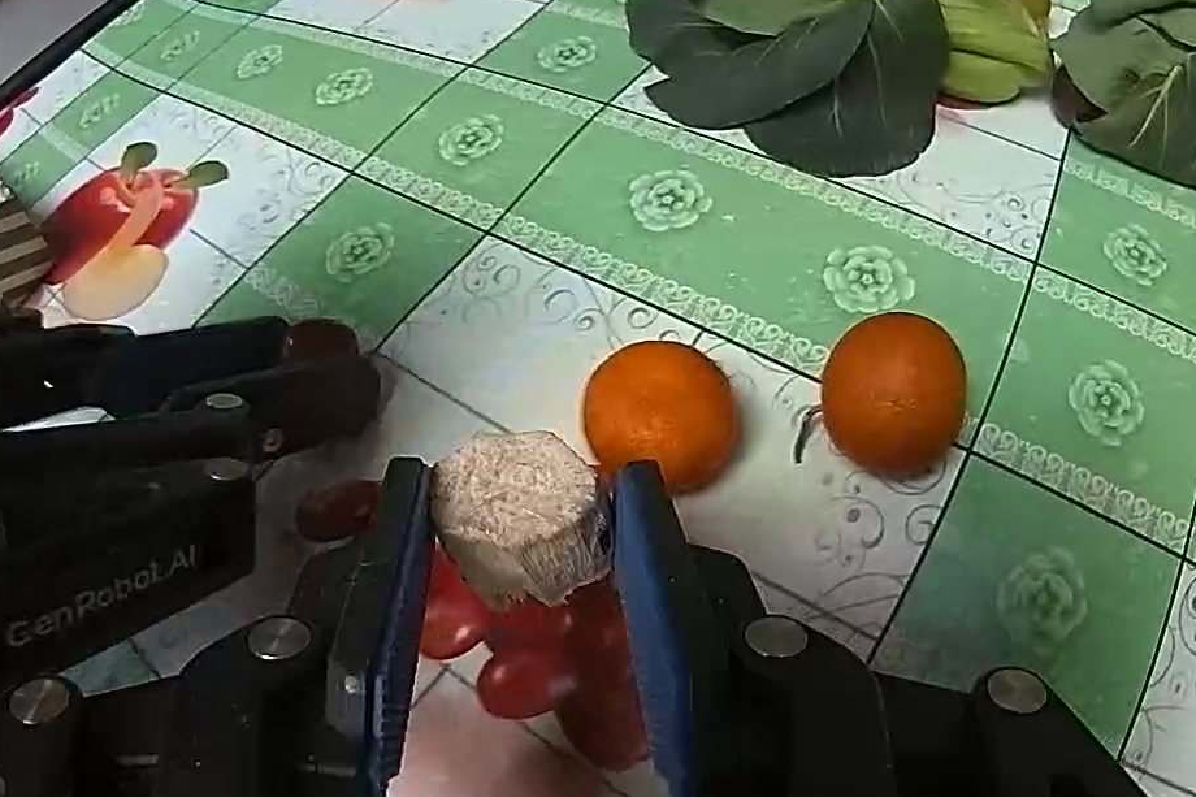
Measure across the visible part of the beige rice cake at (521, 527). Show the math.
Actual size ≈ 2.6 cm
Edges: (517, 432), (525, 603)
Size in the image = sqrt((525 - 517)^2 + (603 - 432)^2) = 171 px
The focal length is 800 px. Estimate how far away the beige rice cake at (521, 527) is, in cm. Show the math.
Distance from the camera = focal length * actual size / size in the image = 800 * 2.6 / 171 = 12.2 cm
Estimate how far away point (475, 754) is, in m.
0.133
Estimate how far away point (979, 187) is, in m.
0.195
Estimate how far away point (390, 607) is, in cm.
8.5
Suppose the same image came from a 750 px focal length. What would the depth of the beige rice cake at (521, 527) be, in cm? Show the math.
Distance from the camera = focal length * actual size / size in the image = 750 * 2.6 / 171 = 11.4 cm
